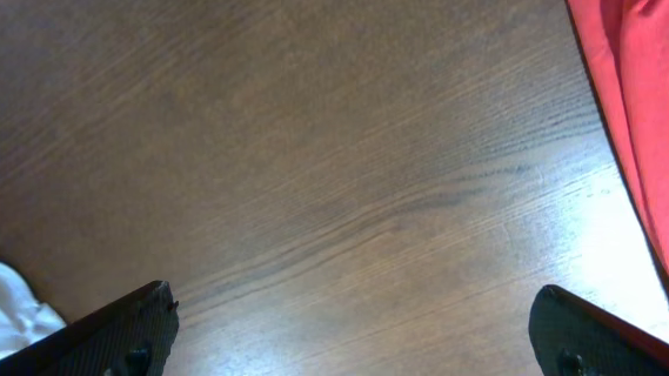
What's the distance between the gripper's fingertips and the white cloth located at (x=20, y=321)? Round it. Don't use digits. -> forty-one centimetres
